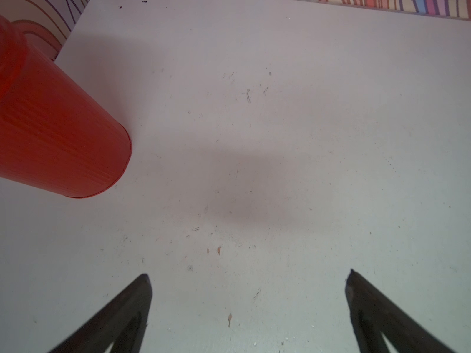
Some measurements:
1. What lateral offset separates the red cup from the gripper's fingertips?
Something like 6.3 inches left.
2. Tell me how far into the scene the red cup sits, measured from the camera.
Approximately 6.1 inches.
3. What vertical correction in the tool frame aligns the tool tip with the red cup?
Just 1.6 inches up.
